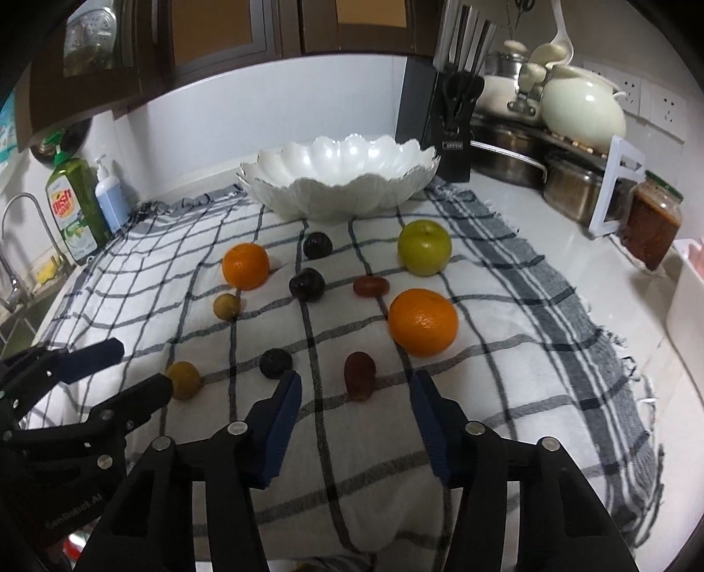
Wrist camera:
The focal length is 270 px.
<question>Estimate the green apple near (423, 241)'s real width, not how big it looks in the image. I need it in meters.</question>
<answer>Close to 0.045 meters.</answer>
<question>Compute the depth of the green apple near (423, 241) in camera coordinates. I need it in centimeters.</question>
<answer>Approximately 21.1 centimeters.</answer>
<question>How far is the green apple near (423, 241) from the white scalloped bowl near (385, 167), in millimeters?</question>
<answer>My estimate is 271 millimeters.</answer>
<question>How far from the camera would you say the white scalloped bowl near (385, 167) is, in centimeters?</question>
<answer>About 41.6 centimeters.</answer>
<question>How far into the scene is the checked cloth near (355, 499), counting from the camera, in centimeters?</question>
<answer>I'd say 11.2 centimeters.</answer>
